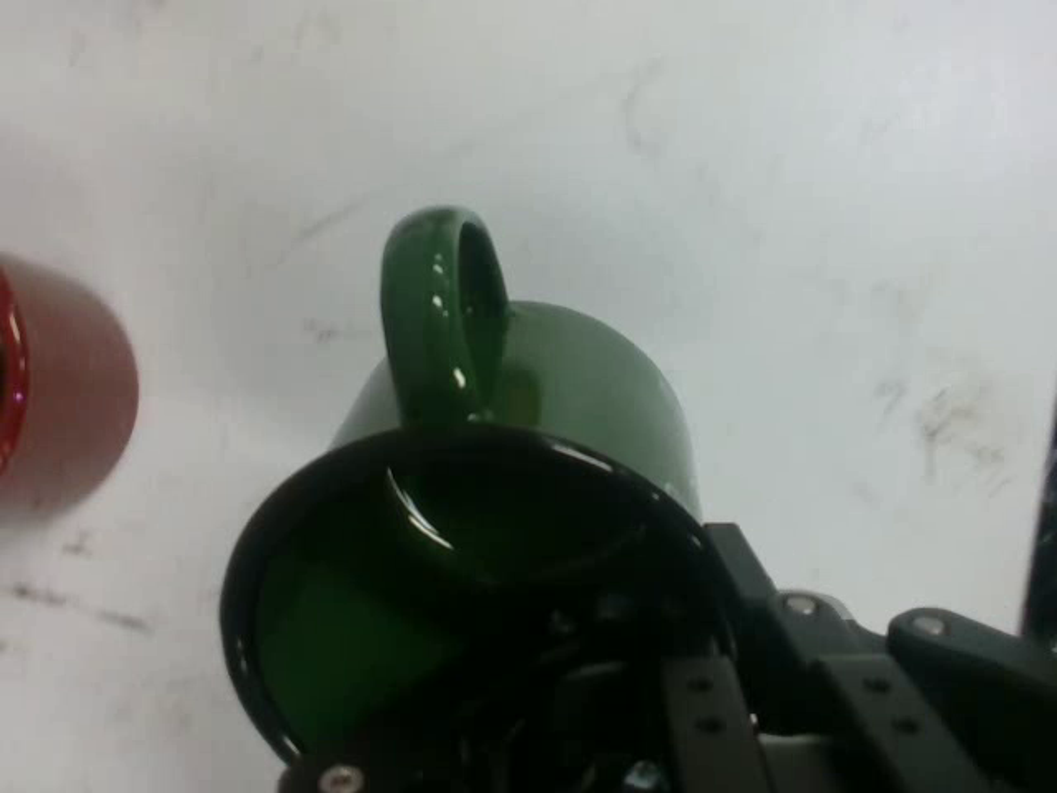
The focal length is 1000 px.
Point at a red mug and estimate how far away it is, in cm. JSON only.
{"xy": [58, 405], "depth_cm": 28.6}
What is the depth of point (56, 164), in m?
0.347
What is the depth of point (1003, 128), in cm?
34.4
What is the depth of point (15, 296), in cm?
27.0
